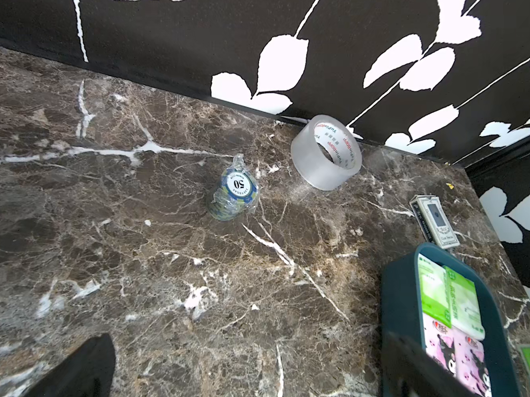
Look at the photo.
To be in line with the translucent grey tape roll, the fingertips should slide eleven centimetres to the right.
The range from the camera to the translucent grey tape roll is forty-three centimetres.
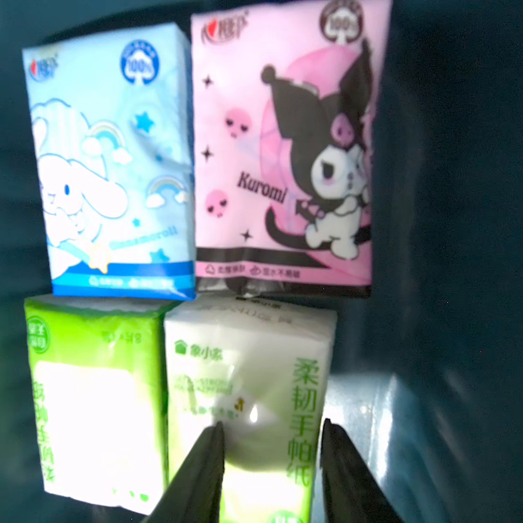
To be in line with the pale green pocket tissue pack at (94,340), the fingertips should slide six centimetres to the left.
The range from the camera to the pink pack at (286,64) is seven centimetres.
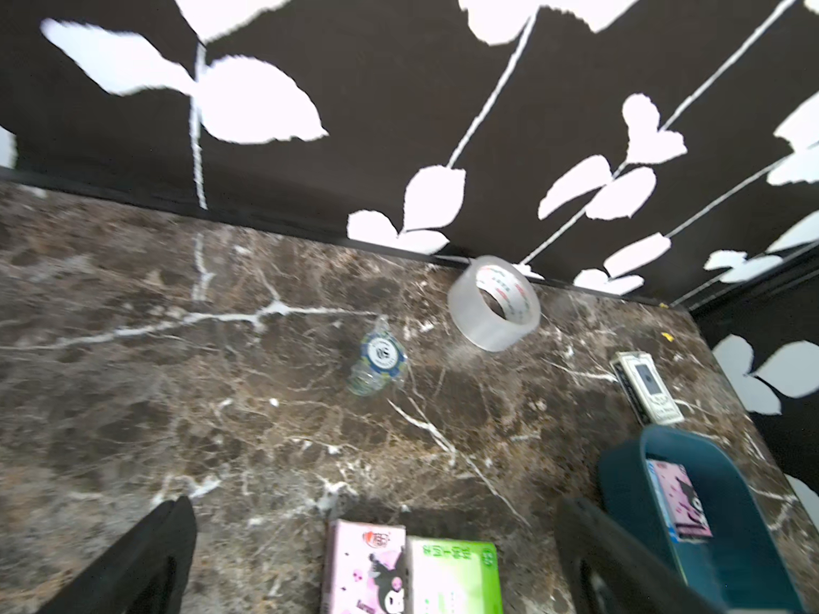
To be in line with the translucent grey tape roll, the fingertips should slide thirteen centimetres to the right.
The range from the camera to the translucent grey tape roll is forty-five centimetres.
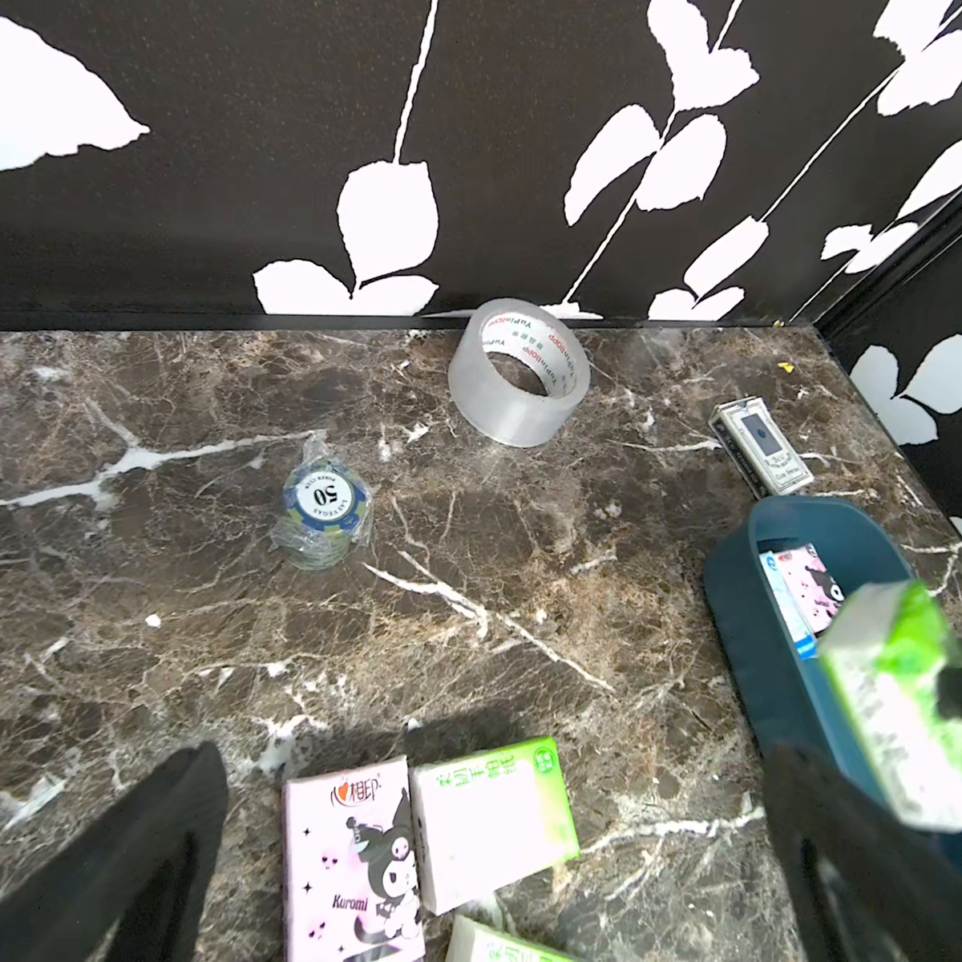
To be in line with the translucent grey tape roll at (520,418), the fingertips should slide one centimetre to the right.
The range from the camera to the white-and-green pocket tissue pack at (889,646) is twenty centimetres.
